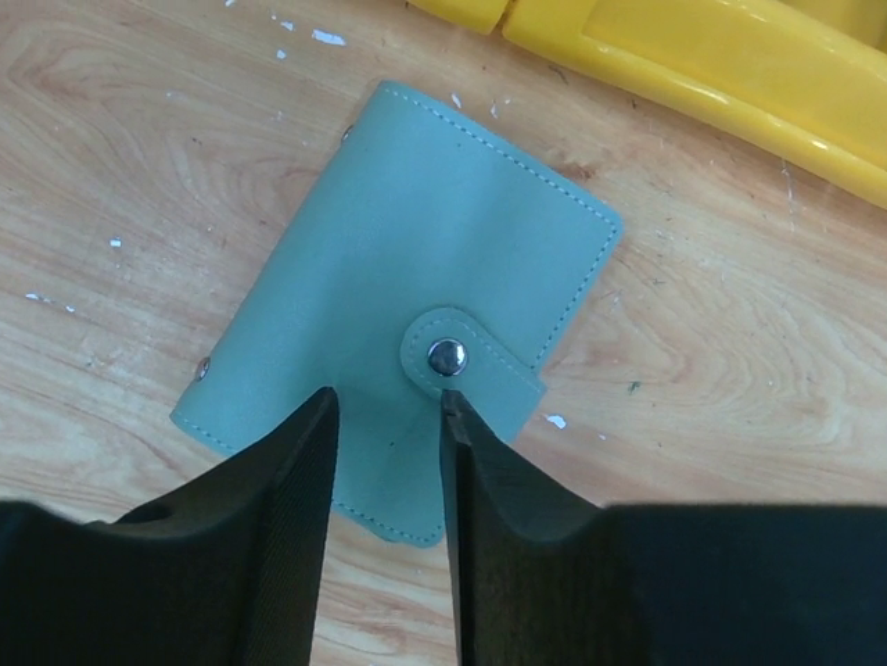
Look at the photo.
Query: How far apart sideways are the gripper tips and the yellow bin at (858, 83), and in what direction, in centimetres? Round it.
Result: Right by 11 centimetres.
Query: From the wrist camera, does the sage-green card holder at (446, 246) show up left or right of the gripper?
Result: Right.
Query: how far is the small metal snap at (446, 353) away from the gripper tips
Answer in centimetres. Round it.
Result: 2 centimetres.
